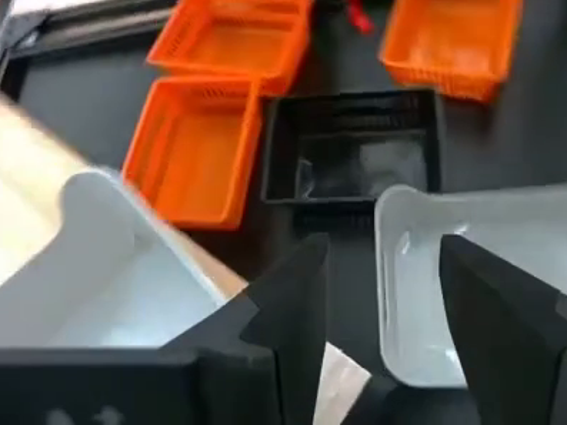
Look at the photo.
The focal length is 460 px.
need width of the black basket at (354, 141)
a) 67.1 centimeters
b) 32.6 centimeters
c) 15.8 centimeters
c) 15.8 centimeters

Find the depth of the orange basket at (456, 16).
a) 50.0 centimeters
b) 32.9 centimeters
a) 50.0 centimeters

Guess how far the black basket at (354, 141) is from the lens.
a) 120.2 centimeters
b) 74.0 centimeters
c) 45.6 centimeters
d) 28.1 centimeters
c) 45.6 centimeters

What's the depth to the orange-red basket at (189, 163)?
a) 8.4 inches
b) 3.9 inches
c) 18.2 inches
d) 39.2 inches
c) 18.2 inches

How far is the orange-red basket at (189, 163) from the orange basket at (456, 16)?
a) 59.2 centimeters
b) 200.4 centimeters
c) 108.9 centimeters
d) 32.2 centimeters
d) 32.2 centimeters

